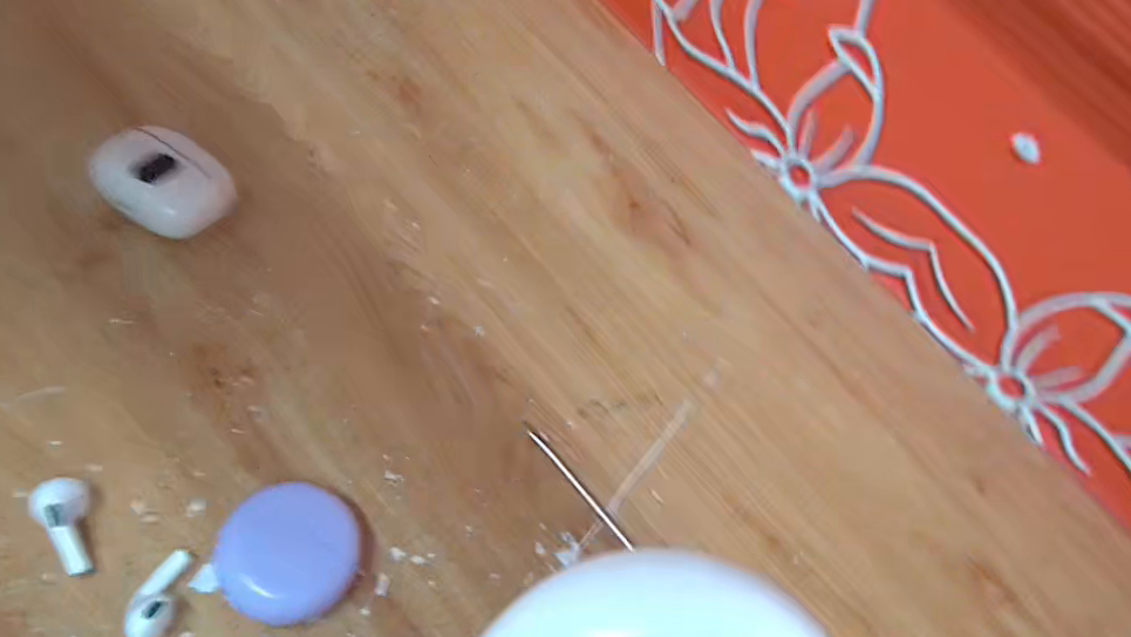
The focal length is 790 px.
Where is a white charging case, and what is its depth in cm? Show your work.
Pixel: (156, 173)
Endpoints: (129, 218), (194, 143)
Apparent size = sqrt((194 - 129)^2 + (218 - 143)^2) = 99 px
Actual size ≈ 4.3 cm
Depth = focal length * actual size / apparent size = 790 * 4.3 / 99 = 34.3 cm
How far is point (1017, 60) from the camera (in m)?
0.541
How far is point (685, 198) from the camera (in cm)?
56.6
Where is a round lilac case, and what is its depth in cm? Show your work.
Pixel: (288, 549)
Endpoints: (225, 522), (349, 584)
Apparent size = sqrt((349 - 225)^2 + (584 - 522)^2) = 139 px
Actual size ≈ 4.9 cm
Depth = focal length * actual size / apparent size = 790 * 4.9 / 139 = 27.8 cm
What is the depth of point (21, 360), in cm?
30.0
